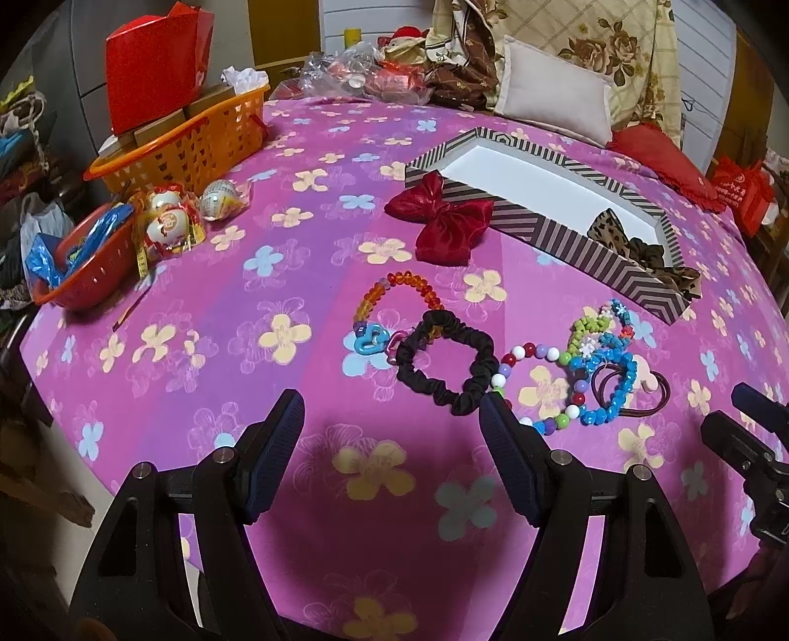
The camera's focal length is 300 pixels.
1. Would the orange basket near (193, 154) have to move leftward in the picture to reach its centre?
No
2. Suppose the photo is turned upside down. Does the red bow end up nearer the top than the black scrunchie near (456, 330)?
No
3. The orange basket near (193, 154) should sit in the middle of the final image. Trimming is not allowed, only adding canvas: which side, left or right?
Left
